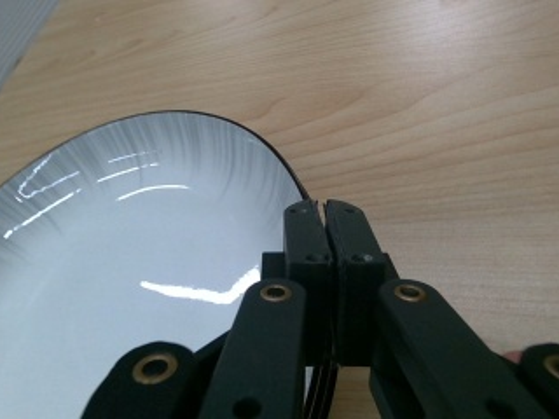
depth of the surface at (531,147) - 155 millimetres
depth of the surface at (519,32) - 188 millimetres
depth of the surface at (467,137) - 167 millimetres
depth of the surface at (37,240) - 184 millimetres
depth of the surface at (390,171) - 171 millimetres
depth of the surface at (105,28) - 346 millimetres
